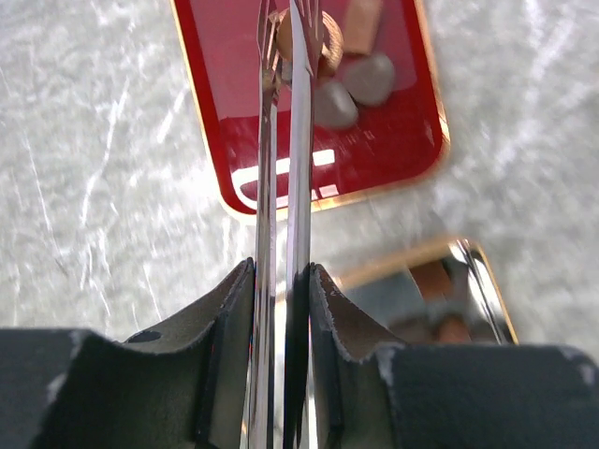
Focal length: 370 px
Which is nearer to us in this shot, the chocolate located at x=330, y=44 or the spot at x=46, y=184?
That's the chocolate located at x=330, y=44.
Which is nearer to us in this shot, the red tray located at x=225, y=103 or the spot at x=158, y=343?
That's the spot at x=158, y=343.
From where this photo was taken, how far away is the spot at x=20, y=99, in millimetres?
It's roughly 315 millimetres from the lens.
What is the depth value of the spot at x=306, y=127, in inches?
The depth is 6.1 inches.
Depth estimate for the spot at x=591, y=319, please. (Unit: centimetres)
Close to 25.8 centimetres.
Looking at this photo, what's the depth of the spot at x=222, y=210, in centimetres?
Around 29.5 centimetres.
